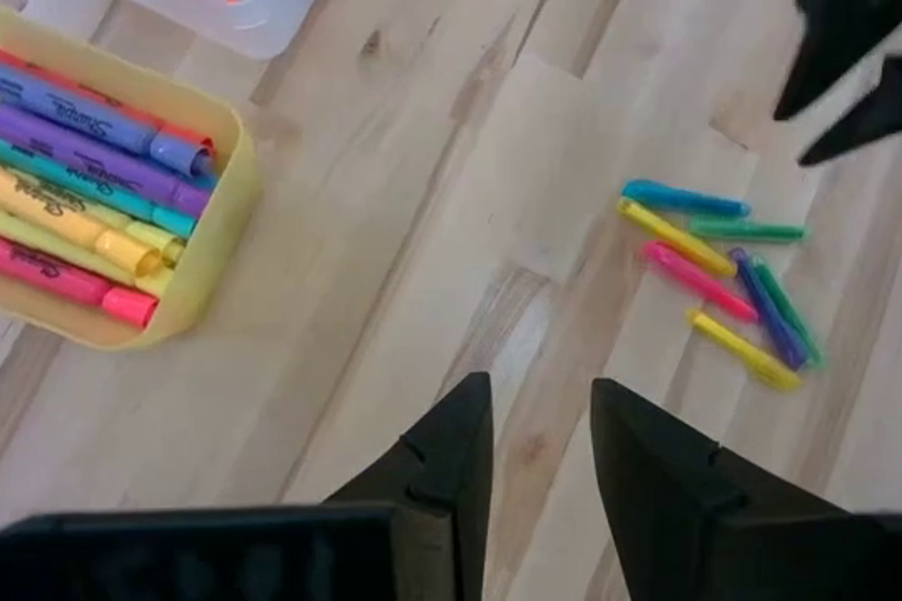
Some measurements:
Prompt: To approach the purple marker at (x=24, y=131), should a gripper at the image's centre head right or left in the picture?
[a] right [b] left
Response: [b] left

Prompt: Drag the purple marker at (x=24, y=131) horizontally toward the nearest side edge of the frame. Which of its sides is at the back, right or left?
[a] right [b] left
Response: [a] right

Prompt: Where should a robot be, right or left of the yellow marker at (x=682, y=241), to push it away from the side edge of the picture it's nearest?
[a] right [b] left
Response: [a] right

